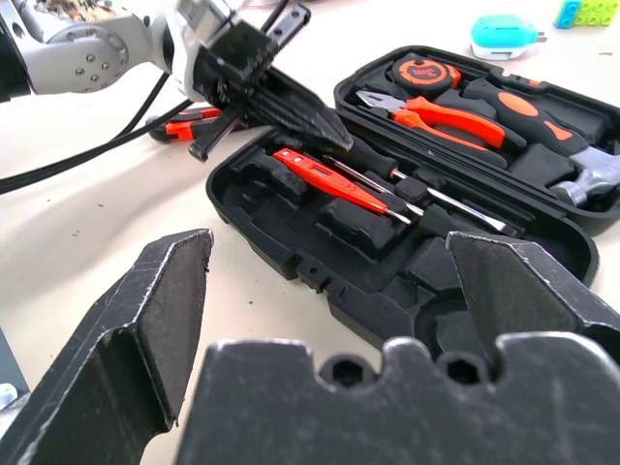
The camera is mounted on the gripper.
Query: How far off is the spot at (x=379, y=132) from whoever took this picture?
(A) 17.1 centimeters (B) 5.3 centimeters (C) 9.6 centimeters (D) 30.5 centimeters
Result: (D) 30.5 centimeters
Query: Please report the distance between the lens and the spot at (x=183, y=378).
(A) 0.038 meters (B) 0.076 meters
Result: (B) 0.076 meters
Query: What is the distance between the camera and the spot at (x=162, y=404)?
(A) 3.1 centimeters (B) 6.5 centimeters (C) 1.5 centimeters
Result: (B) 6.5 centimeters
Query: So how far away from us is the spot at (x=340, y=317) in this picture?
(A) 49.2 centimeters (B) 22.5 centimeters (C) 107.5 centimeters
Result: (B) 22.5 centimeters
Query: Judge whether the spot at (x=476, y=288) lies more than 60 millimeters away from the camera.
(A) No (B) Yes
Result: (B) Yes
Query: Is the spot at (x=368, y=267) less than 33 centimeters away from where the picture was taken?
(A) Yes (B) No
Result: (A) Yes
